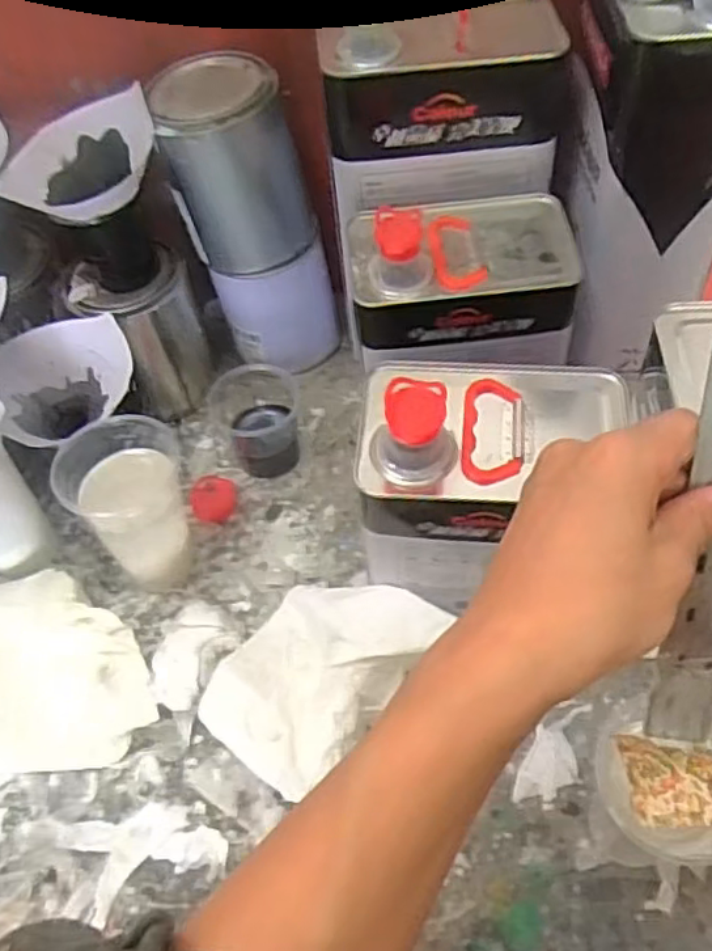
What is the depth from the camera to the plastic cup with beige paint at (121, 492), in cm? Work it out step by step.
Edges: (141, 415), (141, 586)
Physical span across the view: about 13.0 cm
Apparent span = 586 - 415 = 171 px
Focal length: about 790 px
Distance = focal length * physical span / apparent span = 790 * 13.0 / 171 = 60.1 cm
